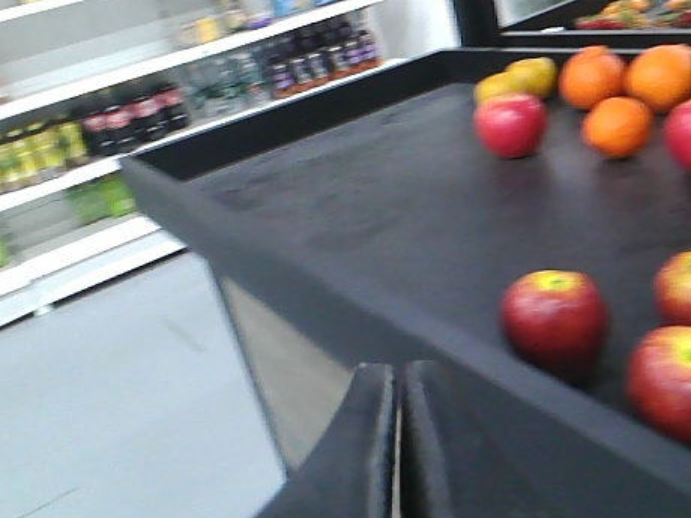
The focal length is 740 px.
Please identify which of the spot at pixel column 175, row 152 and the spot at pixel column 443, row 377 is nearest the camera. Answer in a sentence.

Between the spot at pixel column 443, row 377 and the spot at pixel column 175, row 152, the nearer to the camera turns out to be the spot at pixel column 443, row 377.

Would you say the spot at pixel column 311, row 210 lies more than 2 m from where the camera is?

no

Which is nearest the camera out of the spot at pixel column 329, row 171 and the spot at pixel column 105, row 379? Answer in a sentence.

Between the spot at pixel column 329, row 171 and the spot at pixel column 105, row 379, the one that comes first in depth is the spot at pixel column 329, row 171.

